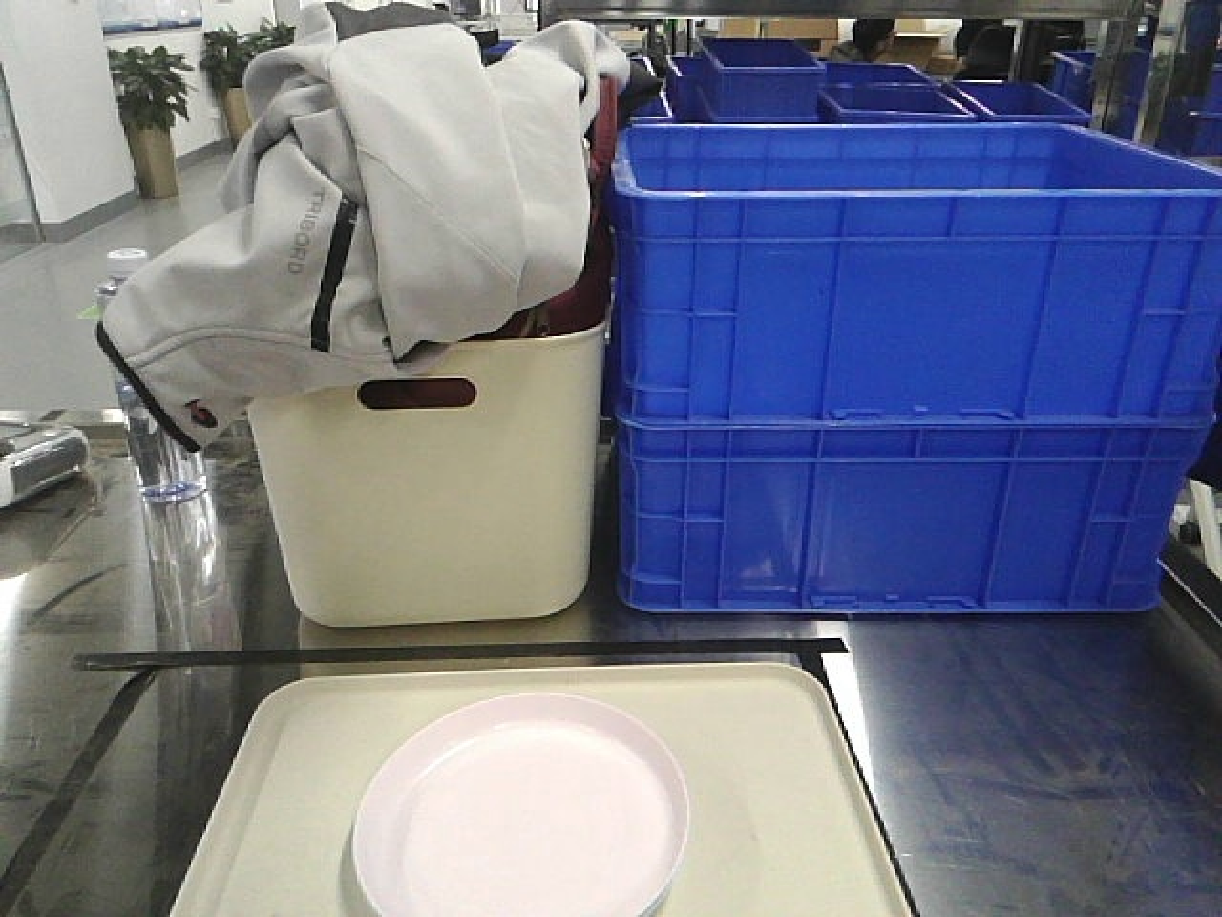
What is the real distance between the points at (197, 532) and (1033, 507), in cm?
70.9
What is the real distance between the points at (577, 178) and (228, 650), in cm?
42.8
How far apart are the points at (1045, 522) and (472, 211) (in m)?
0.480
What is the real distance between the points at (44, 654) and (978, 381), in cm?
70.5
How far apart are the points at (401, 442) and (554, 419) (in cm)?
10.4
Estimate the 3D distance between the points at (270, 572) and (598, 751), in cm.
35.9
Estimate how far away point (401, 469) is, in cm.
64.5
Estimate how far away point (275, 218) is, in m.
0.500
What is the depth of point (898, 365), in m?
0.644
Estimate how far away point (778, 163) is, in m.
0.876
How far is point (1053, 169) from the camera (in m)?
0.859
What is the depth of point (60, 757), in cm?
59.9
